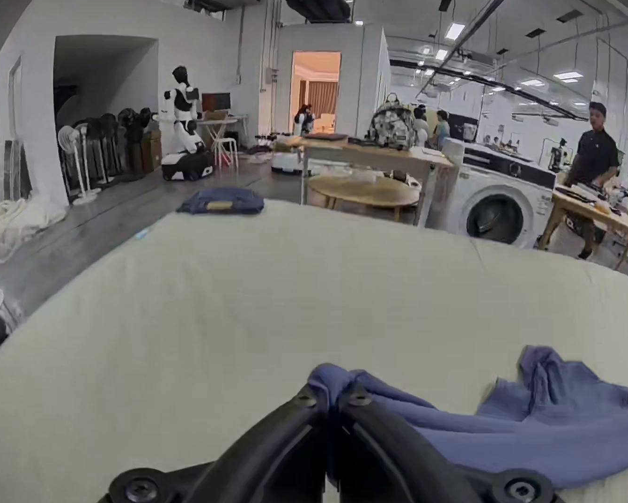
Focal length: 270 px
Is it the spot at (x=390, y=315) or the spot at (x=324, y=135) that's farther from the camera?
spot at (x=324, y=135)
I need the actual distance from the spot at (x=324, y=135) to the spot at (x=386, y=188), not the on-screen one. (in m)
0.55
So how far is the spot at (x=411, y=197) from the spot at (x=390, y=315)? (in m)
1.34
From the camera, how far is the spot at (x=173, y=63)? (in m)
3.54
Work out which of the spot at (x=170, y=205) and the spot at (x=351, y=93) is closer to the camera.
spot at (x=170, y=205)
